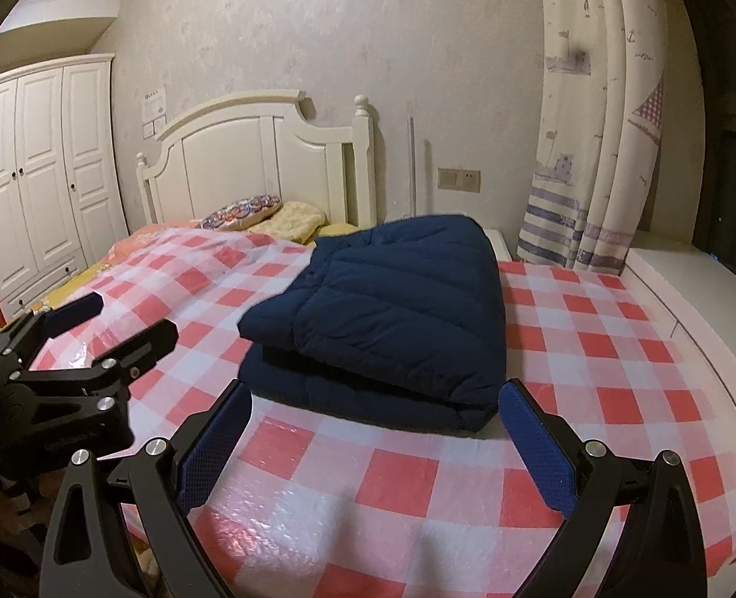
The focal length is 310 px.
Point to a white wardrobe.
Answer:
(36, 174)

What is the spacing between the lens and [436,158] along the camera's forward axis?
1.035 metres

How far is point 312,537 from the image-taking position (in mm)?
172

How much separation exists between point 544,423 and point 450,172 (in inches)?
44.03

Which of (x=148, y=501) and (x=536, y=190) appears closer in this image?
(x=148, y=501)

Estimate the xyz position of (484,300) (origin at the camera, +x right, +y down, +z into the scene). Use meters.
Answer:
(0.114, 0.001, 0.289)

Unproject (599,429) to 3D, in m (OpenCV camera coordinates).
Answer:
(0.219, 0.124, 0.214)

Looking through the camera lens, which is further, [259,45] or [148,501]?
[259,45]

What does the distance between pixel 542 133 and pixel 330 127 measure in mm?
774

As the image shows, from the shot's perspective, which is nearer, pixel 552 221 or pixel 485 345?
pixel 485 345

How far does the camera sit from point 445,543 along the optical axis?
0.160m

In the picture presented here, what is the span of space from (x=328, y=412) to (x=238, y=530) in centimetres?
13.8

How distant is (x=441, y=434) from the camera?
0.247 metres

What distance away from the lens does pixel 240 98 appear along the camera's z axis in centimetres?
103.5

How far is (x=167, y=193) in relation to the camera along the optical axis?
140.0 centimetres

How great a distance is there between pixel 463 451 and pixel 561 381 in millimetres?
144

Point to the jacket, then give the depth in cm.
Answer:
(401, 314), 25.4 cm

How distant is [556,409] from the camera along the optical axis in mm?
248

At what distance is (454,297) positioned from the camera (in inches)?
10.90
